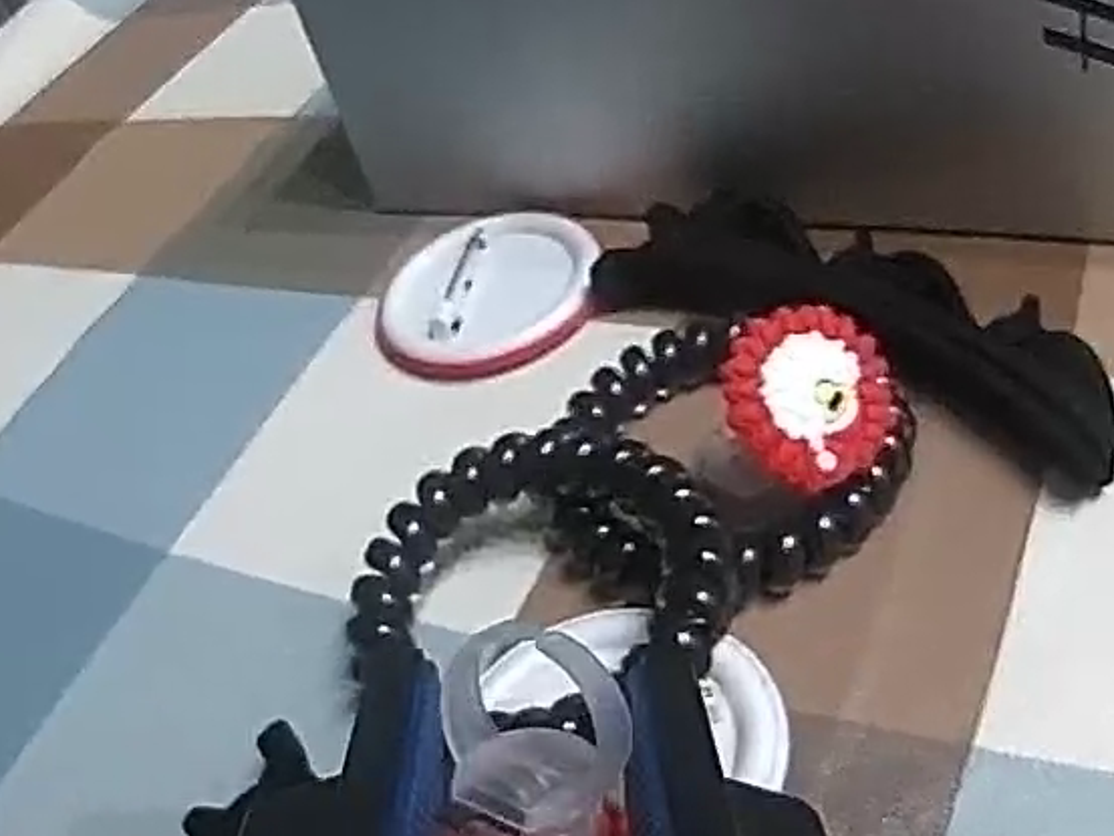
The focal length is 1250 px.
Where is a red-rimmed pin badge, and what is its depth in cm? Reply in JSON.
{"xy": [488, 285], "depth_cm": 21.7}
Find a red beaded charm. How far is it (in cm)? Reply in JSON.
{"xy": [808, 393], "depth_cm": 14.9}
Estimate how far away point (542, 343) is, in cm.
20.3
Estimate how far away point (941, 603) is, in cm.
14.7
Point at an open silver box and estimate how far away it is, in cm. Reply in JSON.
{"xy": [824, 103], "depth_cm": 19.0}
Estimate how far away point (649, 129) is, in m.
0.21
